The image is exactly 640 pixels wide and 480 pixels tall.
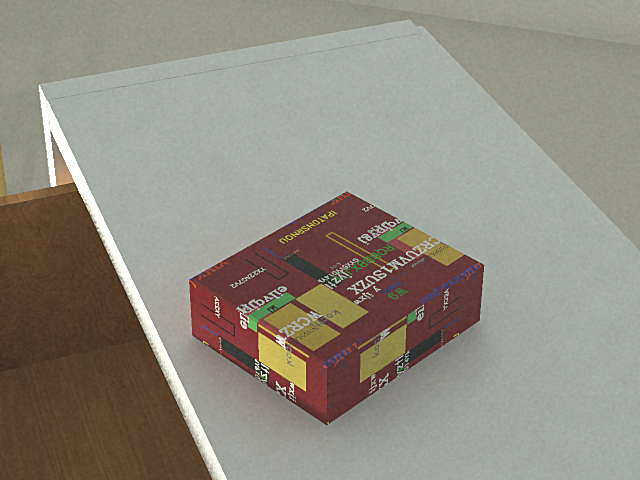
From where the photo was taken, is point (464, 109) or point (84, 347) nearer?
point (464, 109)

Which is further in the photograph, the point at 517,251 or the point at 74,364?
the point at 74,364

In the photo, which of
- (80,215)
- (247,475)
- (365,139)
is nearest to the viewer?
(247,475)

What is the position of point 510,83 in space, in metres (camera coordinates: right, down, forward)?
(0.497, -0.408, 3.875)

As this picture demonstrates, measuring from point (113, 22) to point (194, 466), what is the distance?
11.659 ft

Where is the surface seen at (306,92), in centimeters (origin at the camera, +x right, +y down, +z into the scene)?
(-0.7, -7.2, 72.3)

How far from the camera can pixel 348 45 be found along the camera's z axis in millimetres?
762

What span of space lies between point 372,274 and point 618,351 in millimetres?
98

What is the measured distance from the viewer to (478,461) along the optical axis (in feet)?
1.680

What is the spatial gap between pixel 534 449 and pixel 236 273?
0.127 metres

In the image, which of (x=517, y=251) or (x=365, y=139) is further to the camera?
(x=365, y=139)

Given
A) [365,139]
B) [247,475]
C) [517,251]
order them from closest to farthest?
[247,475], [517,251], [365,139]

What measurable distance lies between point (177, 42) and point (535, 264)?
3527 mm

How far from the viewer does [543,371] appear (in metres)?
0.551

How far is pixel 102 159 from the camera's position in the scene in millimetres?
672

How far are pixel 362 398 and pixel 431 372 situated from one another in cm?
3.1

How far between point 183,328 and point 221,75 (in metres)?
0.202

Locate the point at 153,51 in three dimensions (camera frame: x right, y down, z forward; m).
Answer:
(-0.450, -0.509, 4.015)

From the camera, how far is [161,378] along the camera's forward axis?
767 millimetres

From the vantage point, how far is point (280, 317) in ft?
1.745

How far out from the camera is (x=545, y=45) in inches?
159.45

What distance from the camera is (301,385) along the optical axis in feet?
1.727

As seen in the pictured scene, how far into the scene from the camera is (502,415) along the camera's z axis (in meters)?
0.531
